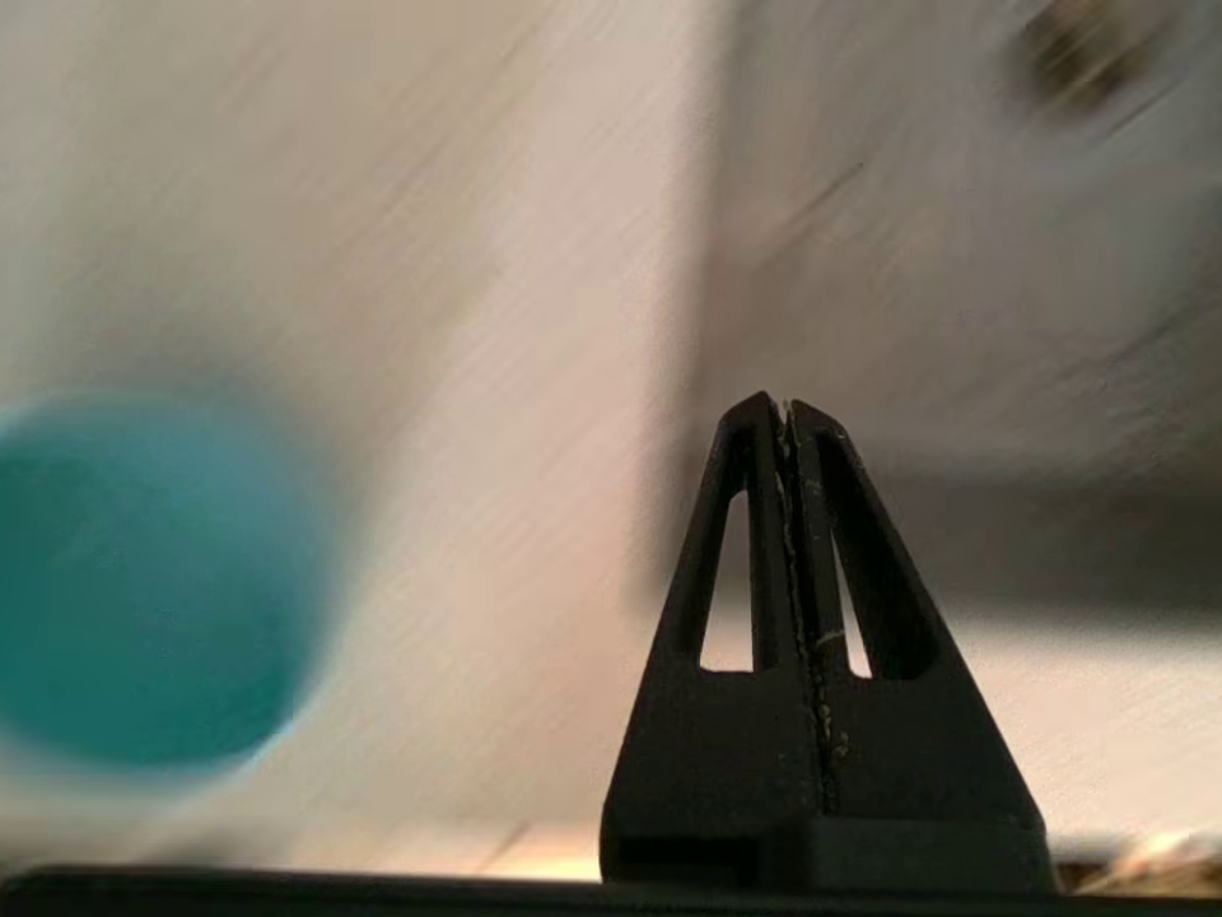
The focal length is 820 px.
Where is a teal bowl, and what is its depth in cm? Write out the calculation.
Pixel: (103, 587)
Endpoints: (107, 405), (107, 764)
Span in pixels = 764 - 405 = 359 px
Real span ≈ 12.1 cm
Depth = focal length · real span / span in pixels = 820 · 12.1 / 359 = 27.6 cm
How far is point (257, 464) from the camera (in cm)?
27.5
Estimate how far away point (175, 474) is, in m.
0.27
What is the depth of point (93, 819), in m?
0.30
